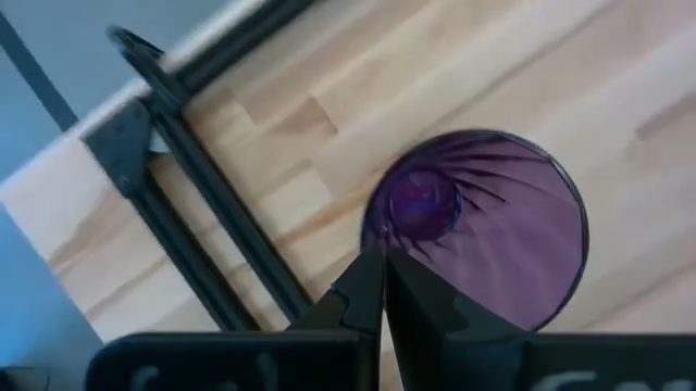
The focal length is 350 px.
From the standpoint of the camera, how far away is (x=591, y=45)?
0.281 meters

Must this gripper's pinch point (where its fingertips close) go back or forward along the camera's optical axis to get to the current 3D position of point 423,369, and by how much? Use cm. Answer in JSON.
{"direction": "back", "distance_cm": 4.3}

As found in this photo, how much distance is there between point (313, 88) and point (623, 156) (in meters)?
0.261

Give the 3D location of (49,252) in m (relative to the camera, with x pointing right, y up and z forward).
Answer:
(-0.283, -0.050, 0.327)

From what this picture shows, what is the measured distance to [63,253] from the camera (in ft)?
1.069

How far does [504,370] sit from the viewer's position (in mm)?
38

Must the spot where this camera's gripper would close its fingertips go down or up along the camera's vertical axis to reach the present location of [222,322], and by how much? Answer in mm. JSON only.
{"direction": "down", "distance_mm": 88}

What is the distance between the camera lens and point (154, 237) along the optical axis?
30.5cm

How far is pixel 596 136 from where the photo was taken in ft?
0.931

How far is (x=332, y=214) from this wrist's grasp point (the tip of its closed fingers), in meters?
0.197

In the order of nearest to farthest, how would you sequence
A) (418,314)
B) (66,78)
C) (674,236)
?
(418,314) → (674,236) → (66,78)

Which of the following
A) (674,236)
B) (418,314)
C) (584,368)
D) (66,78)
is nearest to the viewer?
(584,368)

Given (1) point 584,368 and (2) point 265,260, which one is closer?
(1) point 584,368

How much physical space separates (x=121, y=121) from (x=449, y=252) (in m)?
0.298

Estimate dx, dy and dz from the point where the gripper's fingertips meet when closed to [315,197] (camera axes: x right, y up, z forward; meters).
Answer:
(-0.040, 0.021, 0.196)

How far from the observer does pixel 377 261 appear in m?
0.092

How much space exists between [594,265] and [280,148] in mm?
281

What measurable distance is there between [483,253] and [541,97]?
137 millimetres

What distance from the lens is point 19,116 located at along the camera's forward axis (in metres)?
1.190

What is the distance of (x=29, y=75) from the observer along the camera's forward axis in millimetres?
1171

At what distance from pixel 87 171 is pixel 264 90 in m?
0.175

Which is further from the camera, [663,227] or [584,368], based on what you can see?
[663,227]

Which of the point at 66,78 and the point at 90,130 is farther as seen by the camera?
the point at 66,78

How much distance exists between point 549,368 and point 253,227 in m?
0.283

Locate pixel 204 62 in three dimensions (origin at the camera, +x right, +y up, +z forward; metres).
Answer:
(-0.125, 0.117, 0.299)

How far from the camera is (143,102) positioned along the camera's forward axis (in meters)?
0.291

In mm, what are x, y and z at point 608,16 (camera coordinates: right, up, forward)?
(206, 146, 279)
